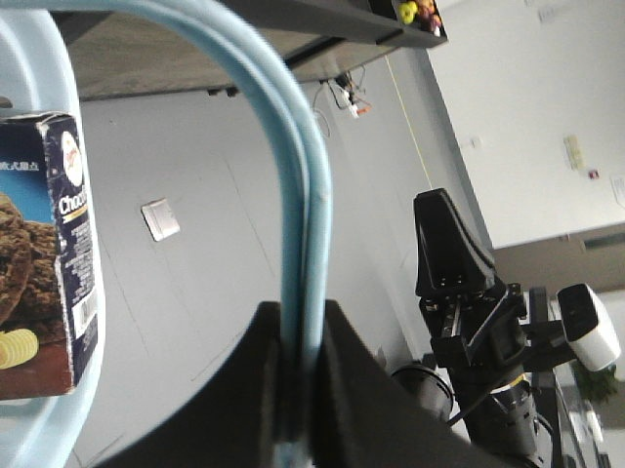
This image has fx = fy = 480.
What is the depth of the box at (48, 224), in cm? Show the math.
Actual size ≈ 12.3 cm
Edge pixels: (48, 112), (48, 395)
Apparent size = 395 − 112 = 283 px
Depth = focal length × actual size ÷ apparent size = 480 × 12.3 ÷ 283 = 20.9 cm
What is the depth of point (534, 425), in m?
0.371
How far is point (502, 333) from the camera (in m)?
0.341
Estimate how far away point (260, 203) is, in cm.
195.2
